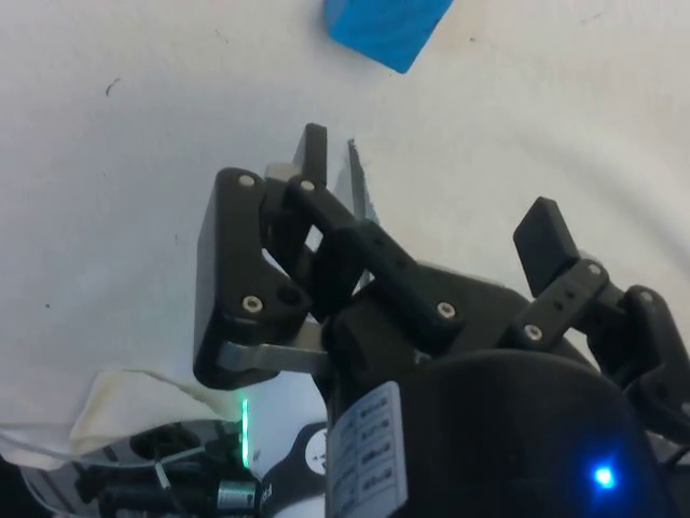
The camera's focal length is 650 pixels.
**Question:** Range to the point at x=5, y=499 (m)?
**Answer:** 0.750 m.

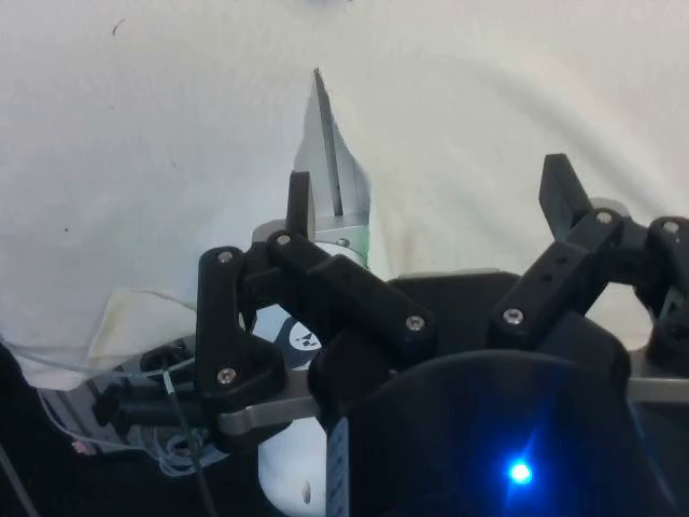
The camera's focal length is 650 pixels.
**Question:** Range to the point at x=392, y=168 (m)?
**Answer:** 0.608 m.

